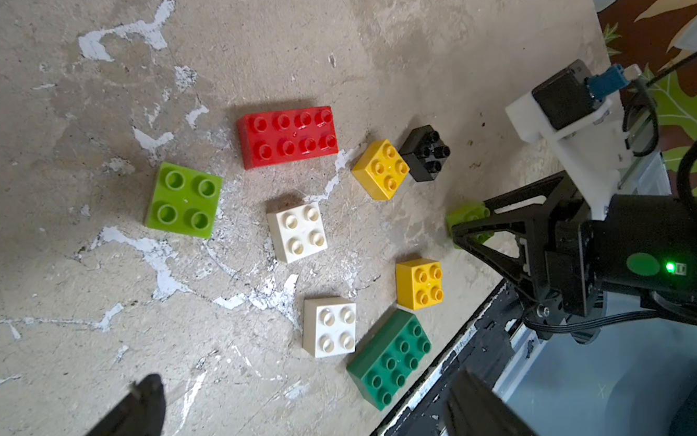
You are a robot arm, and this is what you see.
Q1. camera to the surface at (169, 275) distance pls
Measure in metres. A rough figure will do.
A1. 0.20 m

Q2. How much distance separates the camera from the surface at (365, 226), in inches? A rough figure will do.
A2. 11 in

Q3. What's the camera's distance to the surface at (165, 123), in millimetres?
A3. 200 mm

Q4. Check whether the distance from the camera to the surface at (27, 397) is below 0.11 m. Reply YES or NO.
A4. NO

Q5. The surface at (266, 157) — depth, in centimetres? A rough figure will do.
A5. 21 cm

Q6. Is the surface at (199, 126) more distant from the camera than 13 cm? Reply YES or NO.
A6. YES

